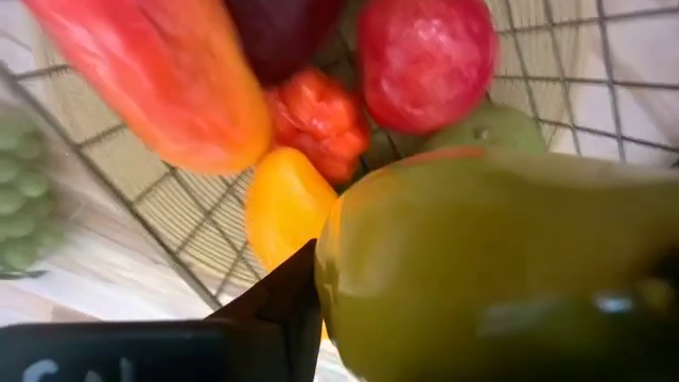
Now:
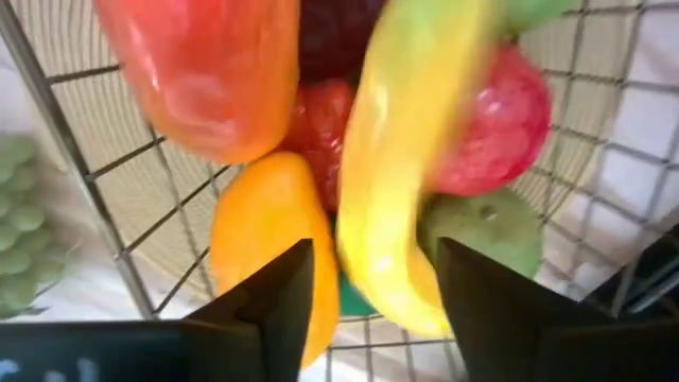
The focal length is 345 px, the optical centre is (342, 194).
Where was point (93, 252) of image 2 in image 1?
[91, 221]
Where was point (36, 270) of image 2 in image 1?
[38, 234]
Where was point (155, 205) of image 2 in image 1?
[150, 177]
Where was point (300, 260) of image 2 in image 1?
on the gripper
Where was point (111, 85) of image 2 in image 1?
hidden
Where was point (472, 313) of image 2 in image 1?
on the gripper
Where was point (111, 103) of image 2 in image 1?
hidden
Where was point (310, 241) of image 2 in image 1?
on the gripper
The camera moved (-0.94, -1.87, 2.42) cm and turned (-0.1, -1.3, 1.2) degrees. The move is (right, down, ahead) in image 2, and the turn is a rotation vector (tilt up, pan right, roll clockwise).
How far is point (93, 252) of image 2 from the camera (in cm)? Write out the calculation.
Match in image 1: (91, 221)
Lens distortion: small
Without the rotation = (91, 221) rotated by (0.1, 1.3, -1.2) degrees = (103, 225)
Parallax in y = 225 - 252 = -27 px
Pixels from centre = 225 - 194 = 31 px
Depth = (focal length * move down - pixels from centre * move ahead) / parallax = (345 * (-1.87) - 31 * 2.42) / (-27) = (-645.15 - 75.02) / (-27) = -720.17 / (-27) = 26.7 cm
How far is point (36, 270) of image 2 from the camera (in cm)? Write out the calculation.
Match in image 1: (38, 234)
Lens distortion: small
Without the rotation = (38, 234) rotated by (0.1, 1.3, -1.2) degrees = (53, 239)
Parallax in y = 239 - 270 = -31 px
Pixels from centre = 239 - 194 = 45 px
Depth = (focal length * move down - pixels from centre * move ahead) / parallax = (345 * (-1.87) - 45 * 2.42) / (-31) = (-645.15 - 108.9) / (-31) = -754.05 / (-31) = 24.3 cm
